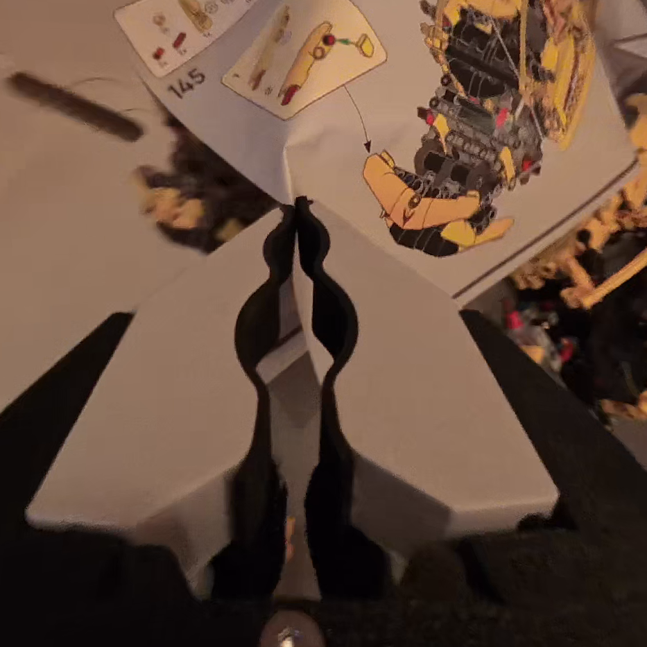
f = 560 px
How far into the scene is the spot at pixel (89, 26), counting from the camera? Report lengths in centimeters. No need to be exact. Use a full sentence. The photo places the spot at pixel (89, 26) at a depth of 16 cm.
Checking: how far is the spot at pixel (527, 240) from the spot at pixel (550, 498)? Report lengths in centimeters. No need to be exact. Use a full sentence. The estimated distance from the spot at pixel (550, 498) to the spot at pixel (527, 240) is 16 cm.
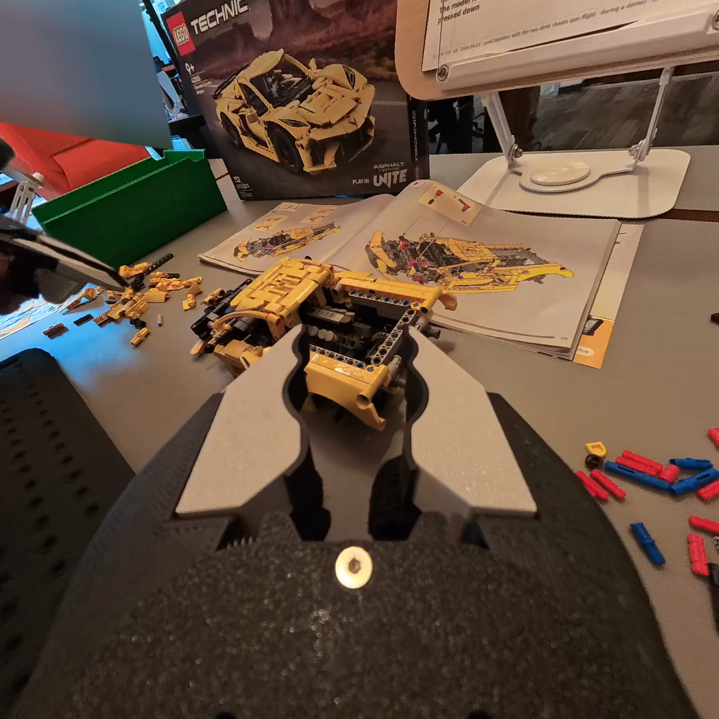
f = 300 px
How far into the scene is the white stand at (583, 182), counting from the camera? Report lengths in centimeters. No need to be exact. Use a full sentence. The photo places the white stand at (583, 182) at a depth of 34 cm.
Checking: how far is the white stand at (583, 182) from the green bin at (128, 210)? Report lengths in centimeters. No need to be exact. Use a full sentence. The estimated distance from the green bin at (128, 210) to the white stand at (583, 182) is 66 cm.
